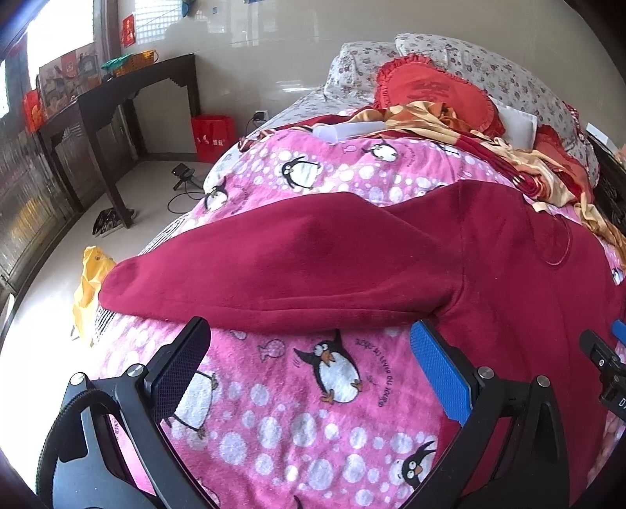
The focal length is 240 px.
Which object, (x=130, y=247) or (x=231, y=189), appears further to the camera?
(x=130, y=247)

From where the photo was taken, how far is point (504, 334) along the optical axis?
16.1cm

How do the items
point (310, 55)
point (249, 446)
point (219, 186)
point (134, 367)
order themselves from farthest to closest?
1. point (310, 55)
2. point (219, 186)
3. point (249, 446)
4. point (134, 367)

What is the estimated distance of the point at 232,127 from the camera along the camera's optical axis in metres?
1.245

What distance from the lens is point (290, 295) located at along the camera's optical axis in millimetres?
175

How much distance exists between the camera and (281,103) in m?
1.158

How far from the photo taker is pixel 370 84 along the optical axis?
680mm

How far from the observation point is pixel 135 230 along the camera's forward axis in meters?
1.037

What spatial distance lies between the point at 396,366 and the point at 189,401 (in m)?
0.155

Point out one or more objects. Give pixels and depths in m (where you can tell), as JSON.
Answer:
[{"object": "pink blanket", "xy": [297, 410], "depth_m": 0.139}, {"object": "yellow bag", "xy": [90, 282]}, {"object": "dark wooden table", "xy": [117, 102]}, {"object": "red bag", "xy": [210, 137], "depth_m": 1.291}]

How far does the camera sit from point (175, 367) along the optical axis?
0.073 metres

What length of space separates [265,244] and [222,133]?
1.353 m

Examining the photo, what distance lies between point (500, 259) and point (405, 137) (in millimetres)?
223

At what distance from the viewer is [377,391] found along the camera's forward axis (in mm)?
152

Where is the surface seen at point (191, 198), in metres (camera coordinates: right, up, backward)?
(-0.652, 0.317, -1.191)

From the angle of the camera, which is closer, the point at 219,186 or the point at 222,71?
the point at 219,186

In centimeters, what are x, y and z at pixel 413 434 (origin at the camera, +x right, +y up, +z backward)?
(7.7, -13.3, -13.0)

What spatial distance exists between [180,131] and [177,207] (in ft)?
2.481
